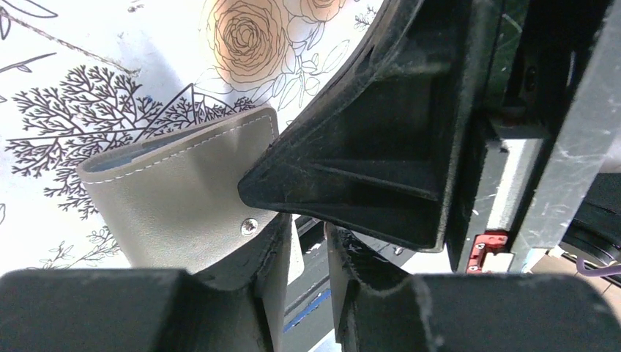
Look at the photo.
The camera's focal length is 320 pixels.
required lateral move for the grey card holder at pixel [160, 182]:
Left.
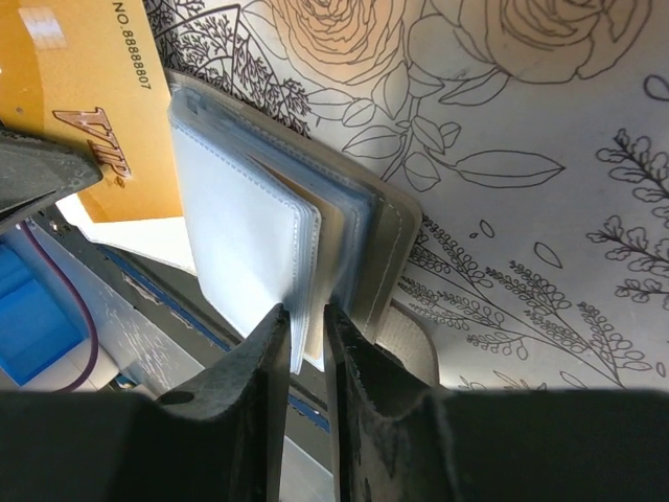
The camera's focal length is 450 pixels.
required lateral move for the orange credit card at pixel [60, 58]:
Left.
